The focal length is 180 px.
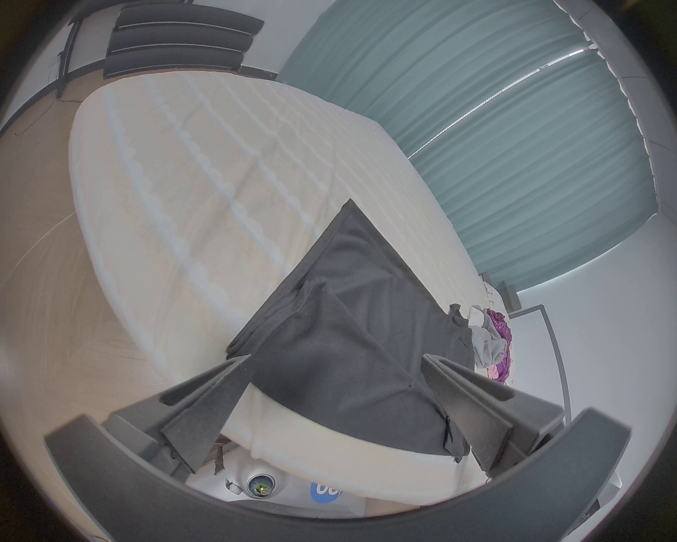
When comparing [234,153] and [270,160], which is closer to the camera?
[234,153]

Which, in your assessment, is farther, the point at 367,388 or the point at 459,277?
the point at 459,277

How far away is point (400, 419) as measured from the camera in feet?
0.692

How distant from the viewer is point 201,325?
0.414 ft

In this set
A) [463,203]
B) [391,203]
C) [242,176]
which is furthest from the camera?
[463,203]

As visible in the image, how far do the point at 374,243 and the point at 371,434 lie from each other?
11.74 inches

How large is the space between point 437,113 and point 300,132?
143.6 cm

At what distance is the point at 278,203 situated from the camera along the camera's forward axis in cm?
22.4

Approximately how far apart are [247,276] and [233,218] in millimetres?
67

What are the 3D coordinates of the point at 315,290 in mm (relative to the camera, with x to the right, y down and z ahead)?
(-25, 23, 204)

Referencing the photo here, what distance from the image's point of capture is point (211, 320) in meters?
0.133

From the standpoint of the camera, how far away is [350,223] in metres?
0.309

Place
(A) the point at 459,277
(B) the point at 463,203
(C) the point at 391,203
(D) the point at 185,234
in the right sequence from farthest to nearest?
(B) the point at 463,203 > (A) the point at 459,277 > (C) the point at 391,203 > (D) the point at 185,234

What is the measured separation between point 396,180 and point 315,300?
635 millimetres

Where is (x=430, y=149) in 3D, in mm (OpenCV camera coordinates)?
(742, -970, 1203)

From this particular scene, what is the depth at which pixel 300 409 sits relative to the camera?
146 mm

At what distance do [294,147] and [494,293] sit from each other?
165.7 cm

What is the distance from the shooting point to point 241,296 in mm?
157

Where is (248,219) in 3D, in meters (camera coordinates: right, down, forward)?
(-0.100, -0.057, 0.189)

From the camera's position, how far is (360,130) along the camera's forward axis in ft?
2.189

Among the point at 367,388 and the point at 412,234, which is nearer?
the point at 367,388

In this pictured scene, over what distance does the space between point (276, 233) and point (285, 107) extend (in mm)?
387

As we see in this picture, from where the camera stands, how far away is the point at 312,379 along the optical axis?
6.40 inches
